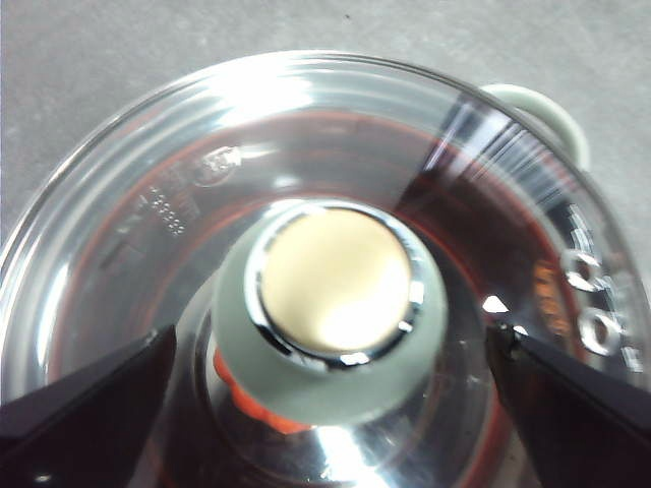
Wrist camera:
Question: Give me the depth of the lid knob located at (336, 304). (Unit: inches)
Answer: 4.7 inches

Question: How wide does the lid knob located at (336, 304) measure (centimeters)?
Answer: 3.9 centimeters

